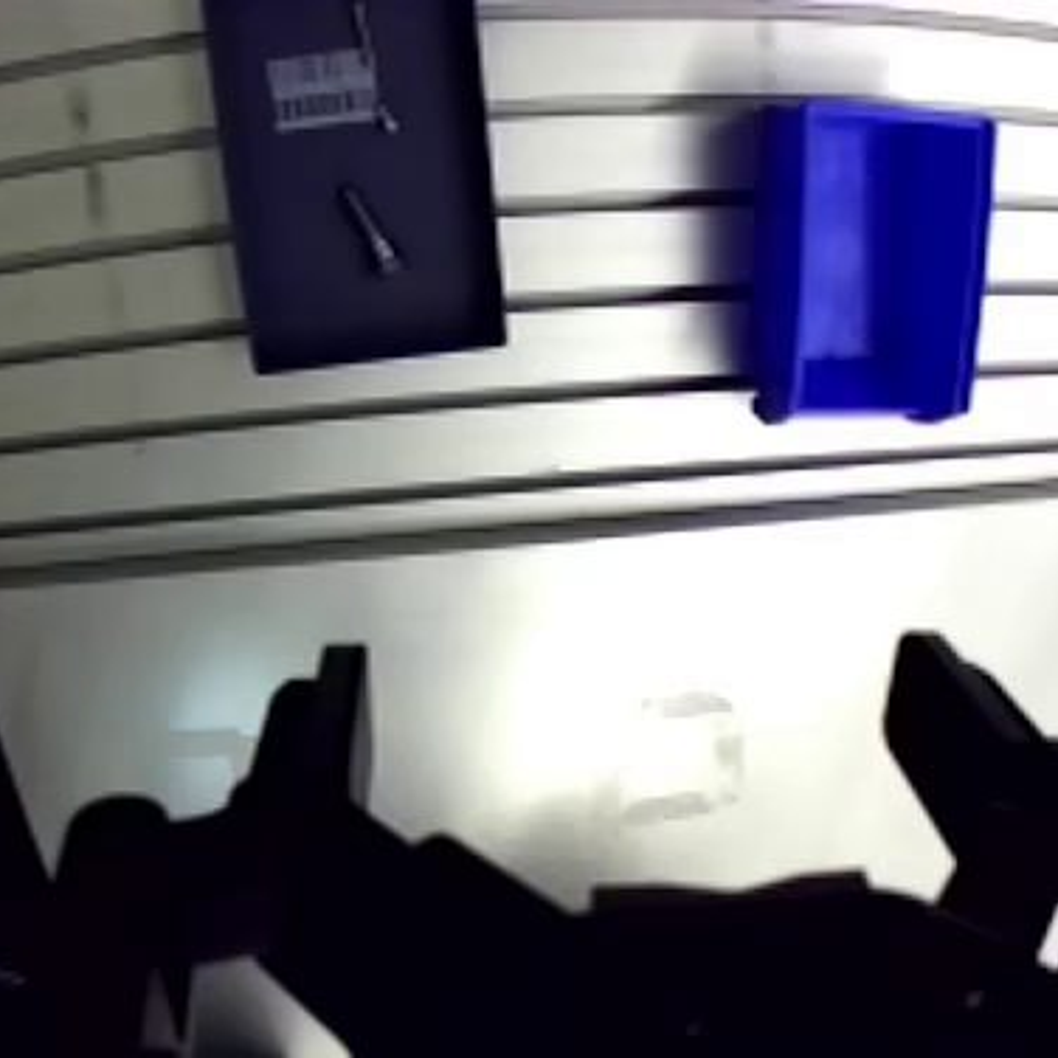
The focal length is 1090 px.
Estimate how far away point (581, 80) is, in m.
0.49
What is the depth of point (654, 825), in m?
0.67
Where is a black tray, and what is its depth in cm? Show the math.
Pixel: (336, 313)
Edge pixels: (229, 187), (487, 162)
Span in the image = √((487 − 229)² + (187 − 162)²) = 259 px
True span ≈ 12.6 cm
Distance from the camera = focal length × true span / span in the image = 1090 × 12.6 / 259 = 53.0 cm
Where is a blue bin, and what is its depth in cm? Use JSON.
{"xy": [873, 170], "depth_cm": 51.5}
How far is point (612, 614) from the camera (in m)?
0.61
